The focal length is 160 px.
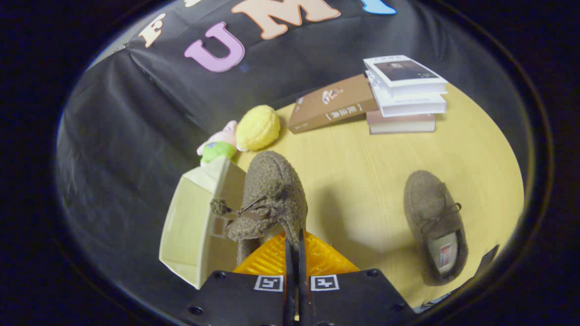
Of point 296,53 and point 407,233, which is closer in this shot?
point 407,233

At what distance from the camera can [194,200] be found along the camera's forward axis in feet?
1.22

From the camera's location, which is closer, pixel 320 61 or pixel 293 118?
pixel 293 118

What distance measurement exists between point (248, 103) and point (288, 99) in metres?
0.22

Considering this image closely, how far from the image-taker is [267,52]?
0.55 metres

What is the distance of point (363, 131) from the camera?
0.36 meters

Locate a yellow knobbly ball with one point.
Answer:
(257, 127)

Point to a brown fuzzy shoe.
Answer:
[268,197]

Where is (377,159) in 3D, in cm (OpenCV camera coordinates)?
(18.3, -1.1, 30.7)

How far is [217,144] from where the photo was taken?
1.823 ft

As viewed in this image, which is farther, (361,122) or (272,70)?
(272,70)

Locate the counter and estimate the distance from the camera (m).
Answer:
[362, 182], 0.298 m

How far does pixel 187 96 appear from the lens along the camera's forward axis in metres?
0.74

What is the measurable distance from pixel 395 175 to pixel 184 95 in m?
1.07

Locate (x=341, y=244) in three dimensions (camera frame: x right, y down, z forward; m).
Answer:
(0.094, 0.173, 0.257)

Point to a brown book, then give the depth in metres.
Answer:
(330, 103), 0.407 metres

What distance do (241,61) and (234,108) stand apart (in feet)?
1.03

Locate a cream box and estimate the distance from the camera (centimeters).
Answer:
(196,228), 34.1 centimeters

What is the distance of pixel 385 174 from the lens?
280mm

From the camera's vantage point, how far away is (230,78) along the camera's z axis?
67.5cm

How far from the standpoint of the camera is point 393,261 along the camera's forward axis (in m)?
0.19

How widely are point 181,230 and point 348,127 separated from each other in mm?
520
